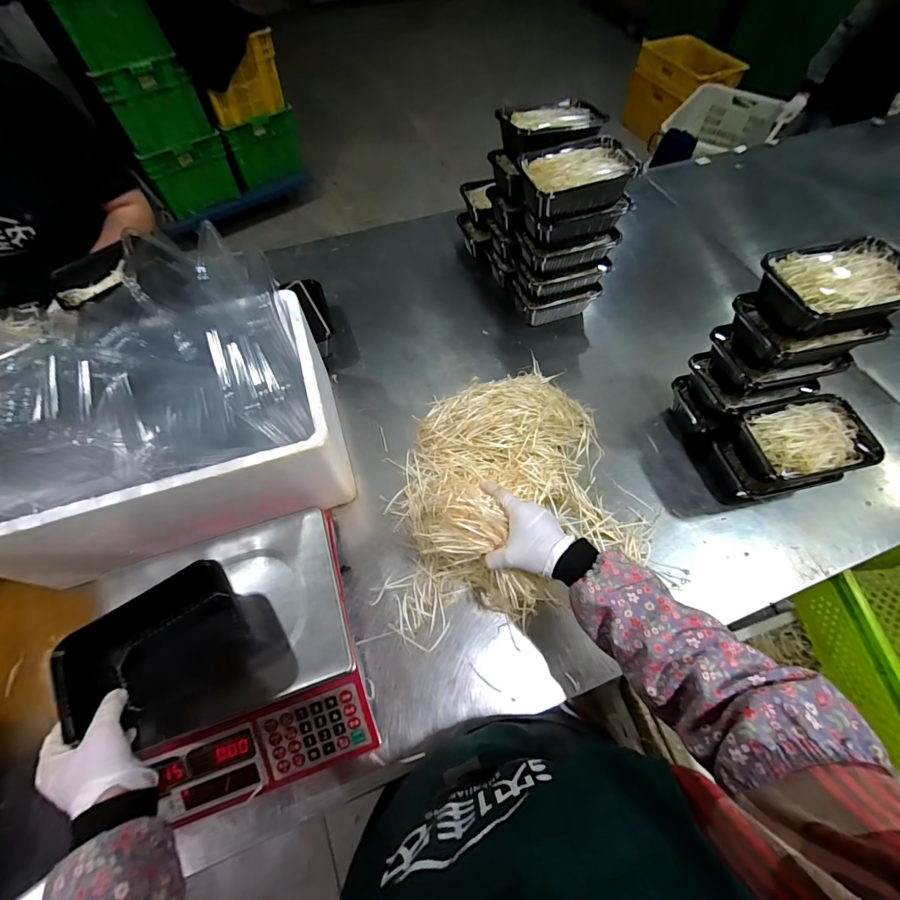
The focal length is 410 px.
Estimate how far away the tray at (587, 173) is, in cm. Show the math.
Opposite edges: (522, 190), (639, 164)
True span ≈ 20.1 cm
Span in the image = √((639 - 522)² + (190 - 164)²) = 120 px
Depth = focal length × true span / span in the image = 410 × 20.1 / 120 = 68.7 cm
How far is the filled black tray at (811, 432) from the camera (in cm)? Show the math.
Opposite edges: (744, 453), (866, 425)
True span ≈ 19.3 cm
Span in the image = √((866 - 744)² + (453 - 425)²) = 125 px
Depth = focal length × true span / span in the image = 410 × 19.3 / 125 = 63.3 cm
